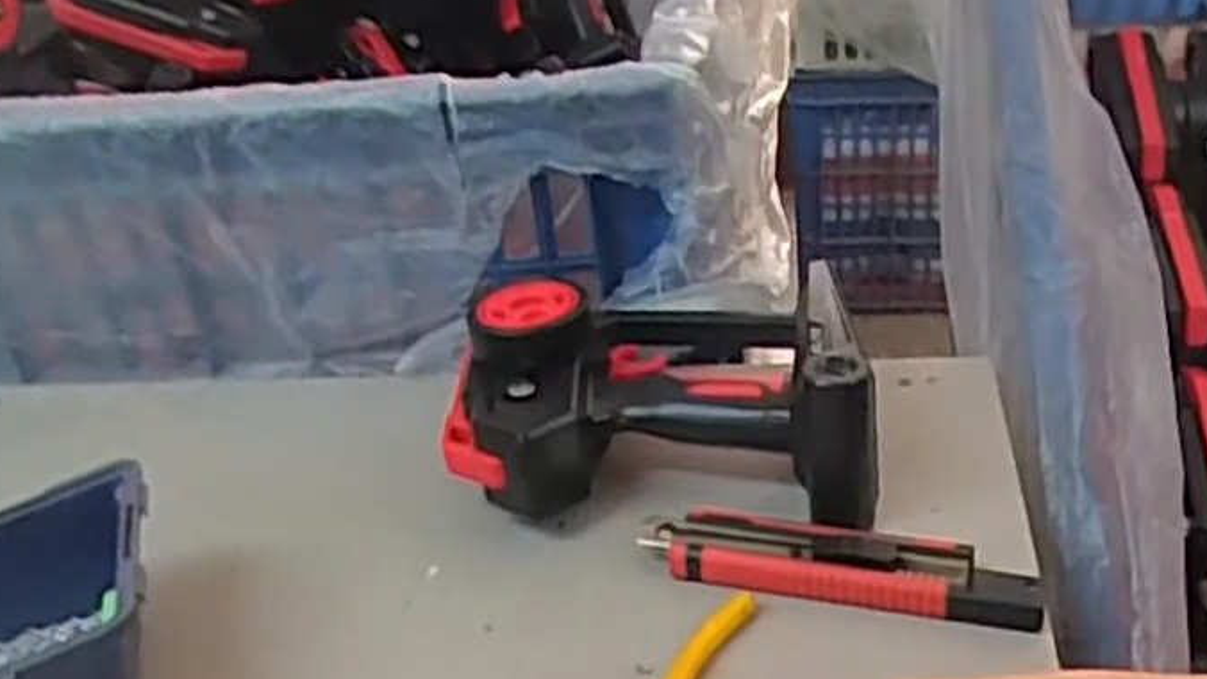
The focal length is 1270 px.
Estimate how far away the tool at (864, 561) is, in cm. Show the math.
Opposite edges: (638, 536), (1042, 594)
Real size across the line of sight ≈ 16.7 cm
Size in the image = √((1042 − 638)² + (594 − 536)²) = 408 px
Depth = focal length × real size ÷ size in the image = 1270 × 16.7 ÷ 408 = 52.0 cm
